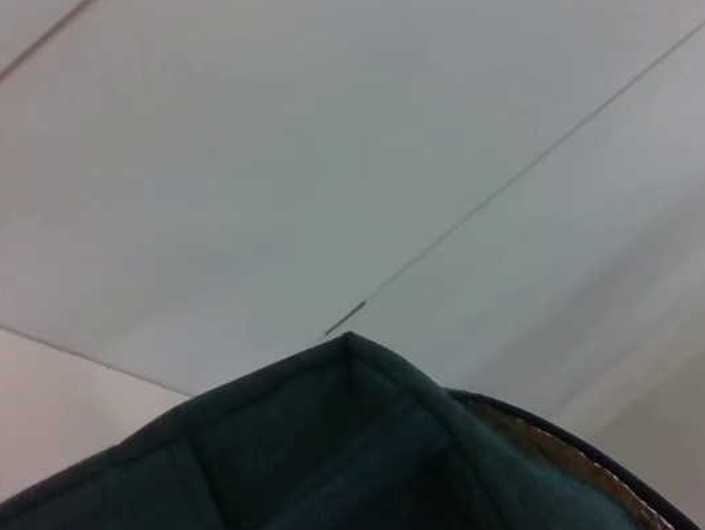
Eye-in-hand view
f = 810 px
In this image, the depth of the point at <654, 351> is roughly 55.0 in.
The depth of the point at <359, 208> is 22.4 in.
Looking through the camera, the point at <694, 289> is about 48.7 in away.
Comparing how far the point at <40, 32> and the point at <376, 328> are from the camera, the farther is the point at <376, 328>.
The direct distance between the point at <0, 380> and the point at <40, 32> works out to 7.4 in.
